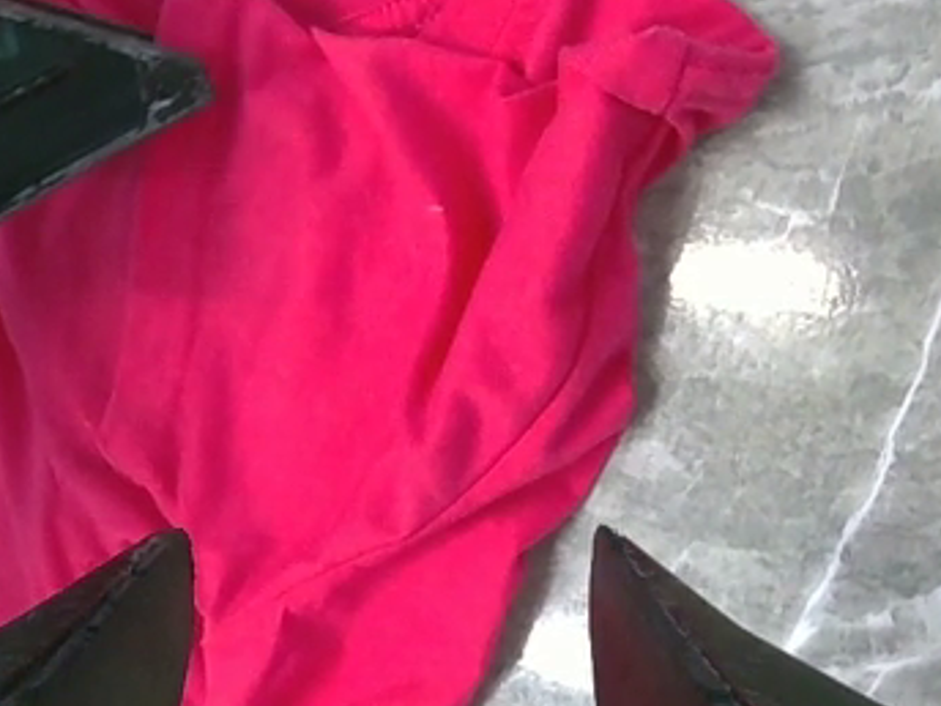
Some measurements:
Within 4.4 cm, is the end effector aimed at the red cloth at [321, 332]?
no
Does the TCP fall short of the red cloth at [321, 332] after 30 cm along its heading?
no
